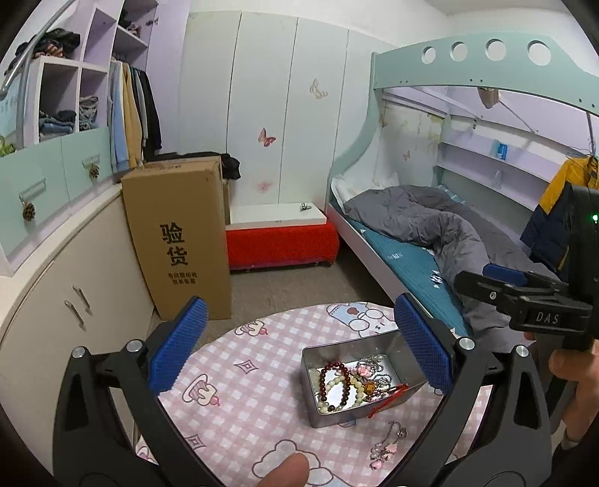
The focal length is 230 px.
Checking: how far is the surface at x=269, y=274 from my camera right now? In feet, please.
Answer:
5.2
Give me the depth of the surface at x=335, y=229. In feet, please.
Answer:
5.2
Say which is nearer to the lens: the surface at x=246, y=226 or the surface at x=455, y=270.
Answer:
surface at x=455, y=270
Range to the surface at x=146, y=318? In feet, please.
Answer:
3.1
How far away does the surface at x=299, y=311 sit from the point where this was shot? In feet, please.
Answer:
1.3
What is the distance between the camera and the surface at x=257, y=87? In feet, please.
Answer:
4.3
